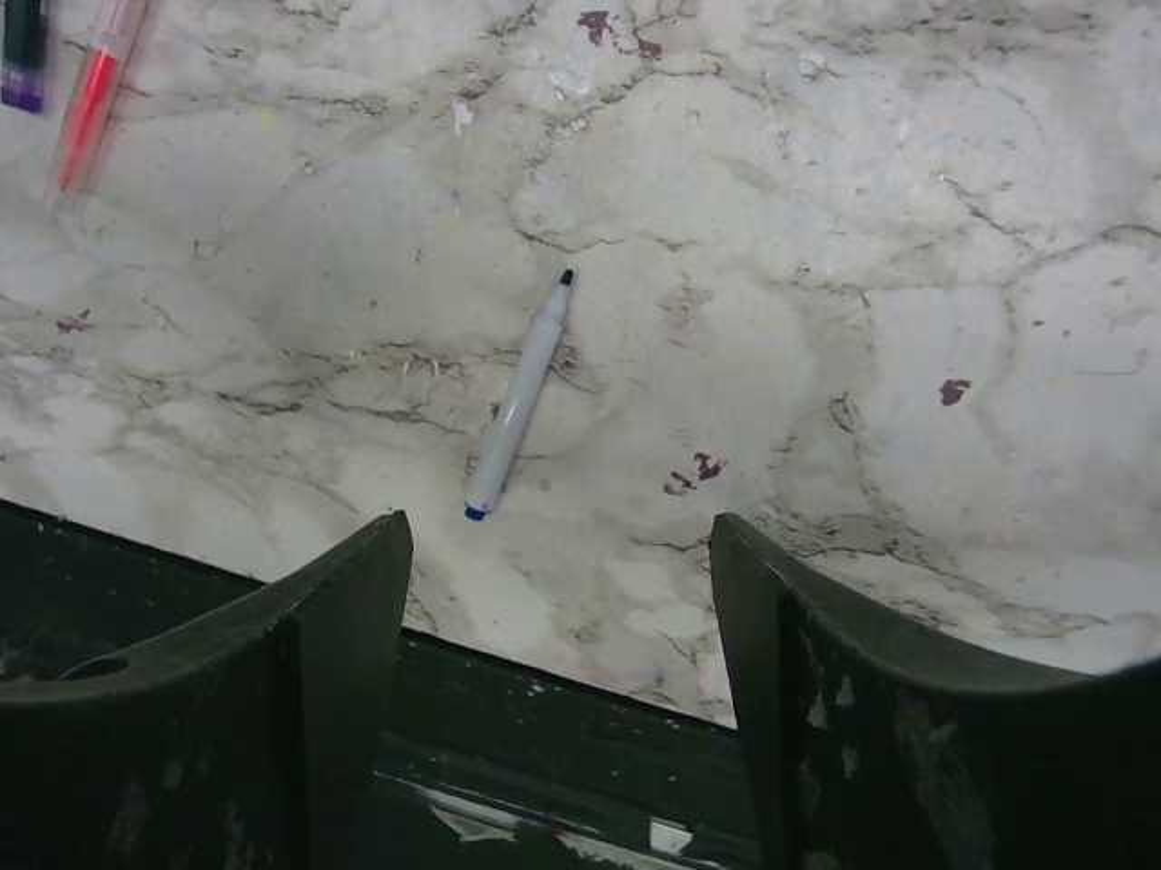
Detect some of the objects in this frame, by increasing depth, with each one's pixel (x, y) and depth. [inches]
red pen: [111, 48], 8.5 in
white marker: [510, 425], 9.1 in

